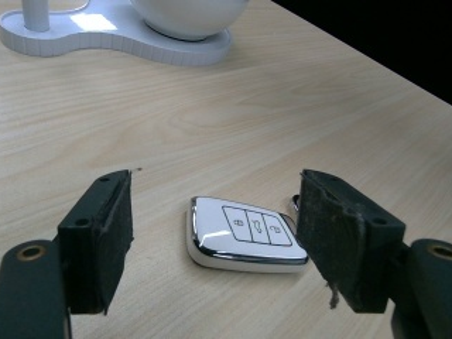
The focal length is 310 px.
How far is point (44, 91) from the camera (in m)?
0.227
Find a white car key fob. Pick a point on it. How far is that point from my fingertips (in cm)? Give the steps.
Where the fingertips would meet: at (216, 189), depth ≈ 11.4 cm
White car key fob: at (239, 235), depth ≈ 16.2 cm
Forward = object depth − fingertip depth = 16.2 − 11.4 = 4.8 cm
Right of the fingertips ≈ 1.6 cm
Down from the fingertips ≈ 2.7 cm
Distance = √(forward² + right² + down²) = √(4.8² + 1.6² + 2.7²) = 5.7 cm
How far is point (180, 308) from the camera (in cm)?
14.2
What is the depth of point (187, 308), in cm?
14.3
